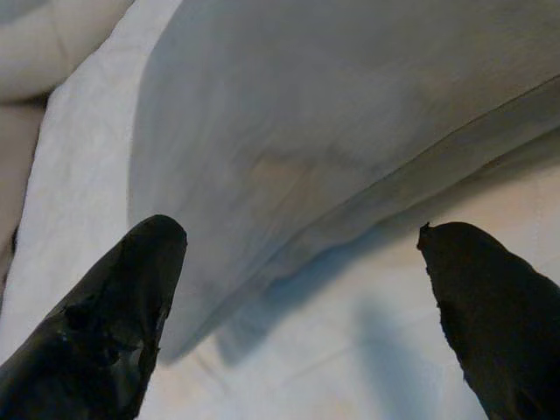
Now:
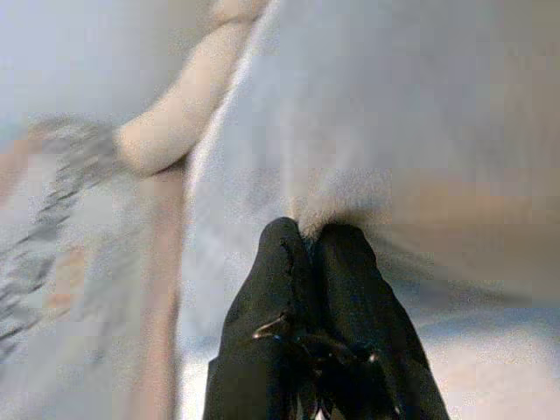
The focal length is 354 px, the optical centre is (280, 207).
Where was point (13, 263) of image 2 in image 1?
out of view
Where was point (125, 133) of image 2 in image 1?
out of view
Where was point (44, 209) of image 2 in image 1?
out of view
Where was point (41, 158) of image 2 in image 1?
out of view
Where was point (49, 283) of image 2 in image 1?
out of view
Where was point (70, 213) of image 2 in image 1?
out of view
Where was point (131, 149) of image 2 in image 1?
out of view
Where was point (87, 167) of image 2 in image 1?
out of view
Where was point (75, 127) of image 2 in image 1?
out of view
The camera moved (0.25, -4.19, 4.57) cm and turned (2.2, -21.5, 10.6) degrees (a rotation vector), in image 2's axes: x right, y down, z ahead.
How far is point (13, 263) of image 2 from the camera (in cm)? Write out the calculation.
Match in image 1: out of view, so can't triangulate
Depth: about 65.2 cm
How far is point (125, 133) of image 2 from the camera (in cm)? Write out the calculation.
Match in image 1: out of view, so can't triangulate
Depth: about 90.6 cm
